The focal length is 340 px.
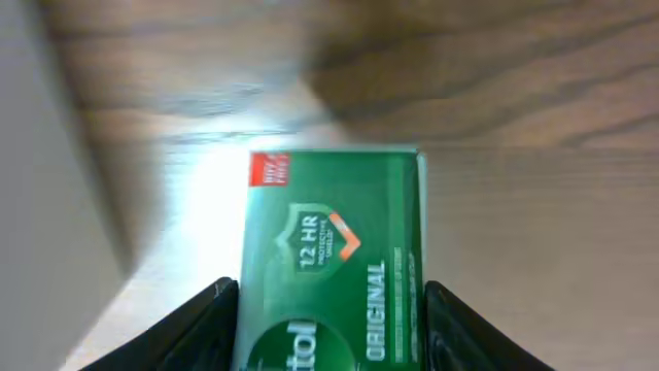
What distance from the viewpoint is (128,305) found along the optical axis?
21.6cm

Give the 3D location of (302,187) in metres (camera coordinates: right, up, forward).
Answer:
(-0.006, -0.001, 0.081)

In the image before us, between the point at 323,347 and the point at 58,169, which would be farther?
the point at 58,169

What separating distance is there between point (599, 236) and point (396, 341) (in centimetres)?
16.8

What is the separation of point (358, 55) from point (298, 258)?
0.319 feet

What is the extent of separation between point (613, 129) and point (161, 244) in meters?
0.236

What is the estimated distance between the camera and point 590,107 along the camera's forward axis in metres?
0.145

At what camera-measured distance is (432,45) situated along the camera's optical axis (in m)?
0.137

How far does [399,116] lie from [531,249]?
0.108m

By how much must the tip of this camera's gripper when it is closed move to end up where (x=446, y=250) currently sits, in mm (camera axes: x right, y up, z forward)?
(67, -2, 90)

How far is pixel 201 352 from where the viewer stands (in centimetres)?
7.1

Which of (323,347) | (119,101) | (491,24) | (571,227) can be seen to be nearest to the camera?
(323,347)

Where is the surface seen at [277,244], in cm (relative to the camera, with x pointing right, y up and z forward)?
(-1.1, -1.4, 7.8)

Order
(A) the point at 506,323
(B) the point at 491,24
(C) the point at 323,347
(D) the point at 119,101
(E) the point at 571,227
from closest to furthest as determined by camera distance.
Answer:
(C) the point at 323,347 → (B) the point at 491,24 → (D) the point at 119,101 → (E) the point at 571,227 → (A) the point at 506,323

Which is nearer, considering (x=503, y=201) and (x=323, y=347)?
(x=323, y=347)

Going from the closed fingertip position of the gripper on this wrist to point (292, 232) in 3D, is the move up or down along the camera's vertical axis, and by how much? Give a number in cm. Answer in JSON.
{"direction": "up", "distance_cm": 2.4}

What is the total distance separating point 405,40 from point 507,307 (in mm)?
169

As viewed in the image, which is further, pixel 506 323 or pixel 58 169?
pixel 506 323

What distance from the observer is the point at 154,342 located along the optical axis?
0.059m

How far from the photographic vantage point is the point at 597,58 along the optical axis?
0.136 meters

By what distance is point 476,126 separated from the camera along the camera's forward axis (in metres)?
0.152

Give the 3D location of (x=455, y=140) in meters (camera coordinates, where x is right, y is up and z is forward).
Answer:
(0.060, 0.020, 0.155)

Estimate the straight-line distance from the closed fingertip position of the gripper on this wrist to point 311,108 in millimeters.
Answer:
89

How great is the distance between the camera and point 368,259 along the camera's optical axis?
0.076 m

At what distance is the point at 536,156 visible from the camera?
157 mm

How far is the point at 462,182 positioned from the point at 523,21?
7.3cm

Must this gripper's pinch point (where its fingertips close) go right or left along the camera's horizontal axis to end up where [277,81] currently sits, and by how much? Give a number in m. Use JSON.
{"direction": "left", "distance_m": 0.021}
